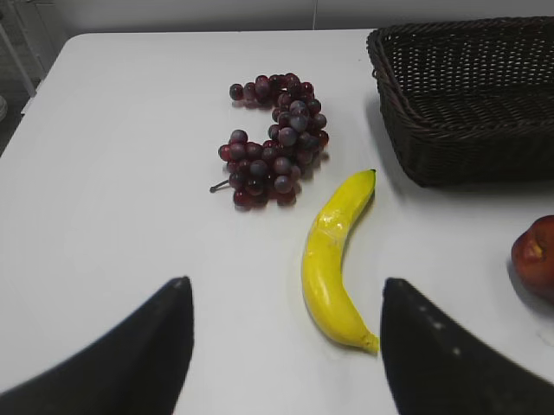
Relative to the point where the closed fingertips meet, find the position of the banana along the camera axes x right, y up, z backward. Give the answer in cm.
5.0, -2.3, -25.2

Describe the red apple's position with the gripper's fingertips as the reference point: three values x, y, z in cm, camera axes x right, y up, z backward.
20.8, -1.7, -22.9

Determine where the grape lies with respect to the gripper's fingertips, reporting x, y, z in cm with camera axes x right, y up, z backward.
-0.5, 9.3, -35.9

